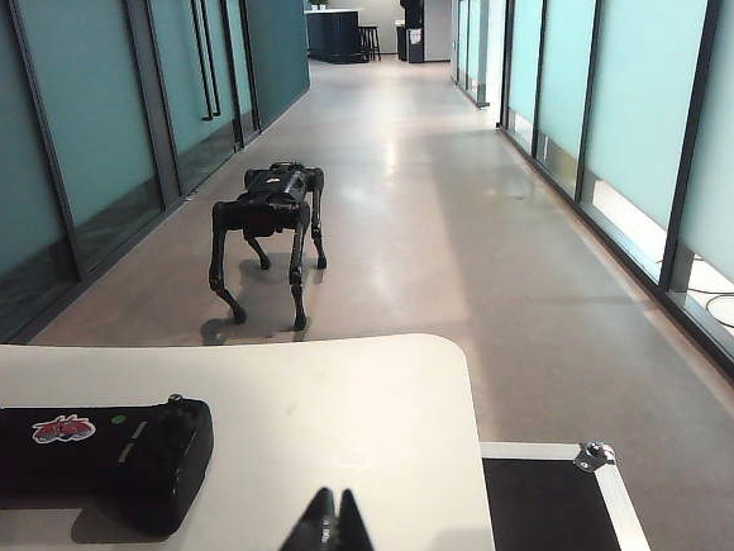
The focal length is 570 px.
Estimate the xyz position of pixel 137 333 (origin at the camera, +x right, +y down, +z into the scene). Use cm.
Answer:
(-81.2, 20.6, 207.8)

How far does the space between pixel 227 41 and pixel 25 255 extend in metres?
2.78

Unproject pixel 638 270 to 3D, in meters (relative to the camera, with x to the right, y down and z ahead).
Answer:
(1.102, -0.021, 2.306)

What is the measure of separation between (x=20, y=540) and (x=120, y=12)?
292.2 centimetres

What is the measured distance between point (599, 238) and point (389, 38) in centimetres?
543.1

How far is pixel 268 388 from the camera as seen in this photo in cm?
54.2

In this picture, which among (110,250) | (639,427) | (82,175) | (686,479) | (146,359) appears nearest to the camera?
(146,359)

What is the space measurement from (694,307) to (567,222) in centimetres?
108.0

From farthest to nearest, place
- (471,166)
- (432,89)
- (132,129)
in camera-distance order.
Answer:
(432,89) > (471,166) > (132,129)

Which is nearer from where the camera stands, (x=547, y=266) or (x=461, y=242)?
(x=547, y=266)

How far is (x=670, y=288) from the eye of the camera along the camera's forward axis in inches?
82.58

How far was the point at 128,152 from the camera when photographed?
2846mm

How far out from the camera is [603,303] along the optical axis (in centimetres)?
213.9

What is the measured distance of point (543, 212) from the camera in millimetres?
3124

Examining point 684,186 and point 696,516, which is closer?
point 696,516

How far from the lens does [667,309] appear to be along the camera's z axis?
6.706ft

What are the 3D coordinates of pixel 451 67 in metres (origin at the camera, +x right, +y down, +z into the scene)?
(1.077, -2.654, 7.330)

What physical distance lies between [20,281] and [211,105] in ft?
7.48

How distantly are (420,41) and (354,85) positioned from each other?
1.16 metres

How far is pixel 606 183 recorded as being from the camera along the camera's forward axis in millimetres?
2666

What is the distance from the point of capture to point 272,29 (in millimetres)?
5516

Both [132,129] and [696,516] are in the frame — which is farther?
[132,129]

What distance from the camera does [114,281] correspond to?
2.51 metres
